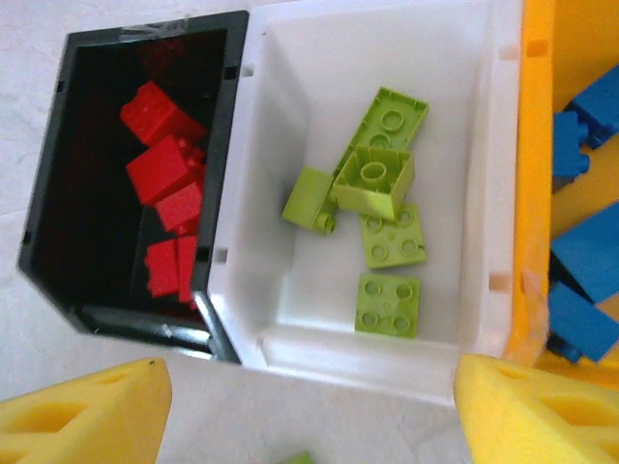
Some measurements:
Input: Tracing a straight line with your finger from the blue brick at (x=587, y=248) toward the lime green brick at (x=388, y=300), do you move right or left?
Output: left
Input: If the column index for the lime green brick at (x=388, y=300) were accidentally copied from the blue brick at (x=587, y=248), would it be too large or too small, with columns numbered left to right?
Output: too large
